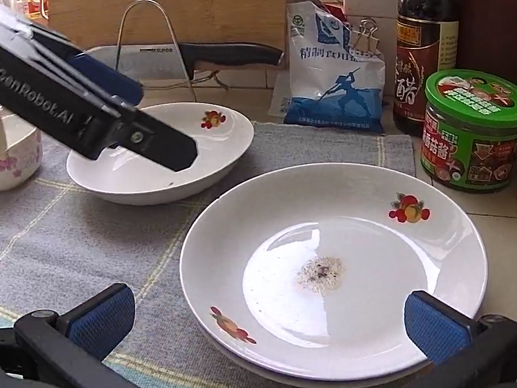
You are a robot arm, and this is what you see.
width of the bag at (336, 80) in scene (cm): 11.0
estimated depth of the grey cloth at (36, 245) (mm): 315
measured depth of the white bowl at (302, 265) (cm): 27.8
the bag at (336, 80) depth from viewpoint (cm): 44.1
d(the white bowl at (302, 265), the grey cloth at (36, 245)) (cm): 22.4
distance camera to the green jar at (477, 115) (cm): 30.7
